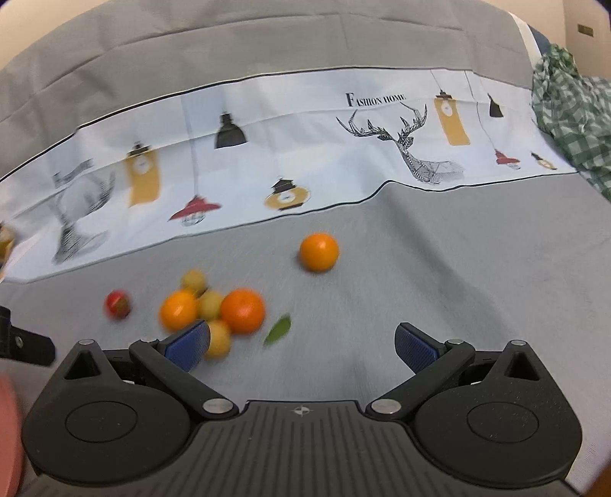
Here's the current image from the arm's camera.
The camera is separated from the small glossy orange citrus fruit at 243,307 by 9 in.
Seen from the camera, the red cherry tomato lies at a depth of 10 in.
